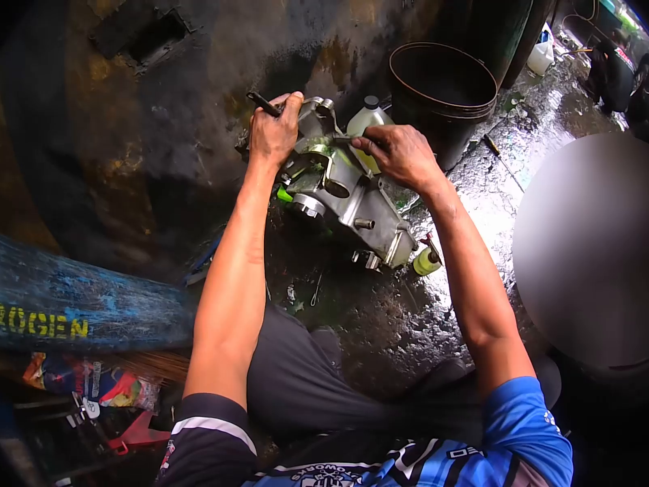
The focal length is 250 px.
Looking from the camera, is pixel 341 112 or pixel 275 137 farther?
pixel 341 112

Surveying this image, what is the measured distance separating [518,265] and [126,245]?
4.060ft

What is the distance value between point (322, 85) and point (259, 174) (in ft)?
1.61

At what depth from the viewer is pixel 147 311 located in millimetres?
493

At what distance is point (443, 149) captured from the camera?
620 millimetres

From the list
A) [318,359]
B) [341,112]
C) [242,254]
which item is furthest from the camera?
[341,112]

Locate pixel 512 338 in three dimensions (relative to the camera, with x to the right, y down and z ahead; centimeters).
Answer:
(25.3, 12.6, 24.9)

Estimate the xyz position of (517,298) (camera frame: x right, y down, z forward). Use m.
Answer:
(0.646, 0.180, 0.643)

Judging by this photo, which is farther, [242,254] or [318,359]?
[318,359]

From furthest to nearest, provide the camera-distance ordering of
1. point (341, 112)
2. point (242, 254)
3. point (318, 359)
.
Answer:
point (341, 112), point (318, 359), point (242, 254)

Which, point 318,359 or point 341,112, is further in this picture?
point 341,112

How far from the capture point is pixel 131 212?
494mm

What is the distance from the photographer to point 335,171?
370 millimetres

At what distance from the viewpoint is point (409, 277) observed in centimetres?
72.3

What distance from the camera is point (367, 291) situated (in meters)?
0.73

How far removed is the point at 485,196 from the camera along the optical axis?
2.414 feet

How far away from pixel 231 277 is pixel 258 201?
0.10 m

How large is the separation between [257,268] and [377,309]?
0.49 meters

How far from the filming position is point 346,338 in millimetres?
712

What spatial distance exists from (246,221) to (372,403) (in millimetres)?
369

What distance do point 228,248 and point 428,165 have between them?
0.28 metres

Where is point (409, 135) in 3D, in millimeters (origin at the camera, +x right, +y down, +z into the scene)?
(113, -144, 301)

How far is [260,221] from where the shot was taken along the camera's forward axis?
0.32 m
